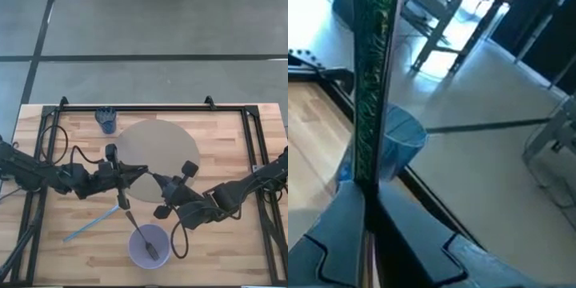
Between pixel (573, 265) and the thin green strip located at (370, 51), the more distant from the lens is pixel (573, 265).
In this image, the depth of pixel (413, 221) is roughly 0.08 m.
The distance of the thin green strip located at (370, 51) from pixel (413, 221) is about 0.04 m.
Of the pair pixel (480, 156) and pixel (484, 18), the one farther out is pixel (484, 18).
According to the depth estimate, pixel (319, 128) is 0.61 m from the camera.
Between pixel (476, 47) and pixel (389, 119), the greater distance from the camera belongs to pixel (476, 47).
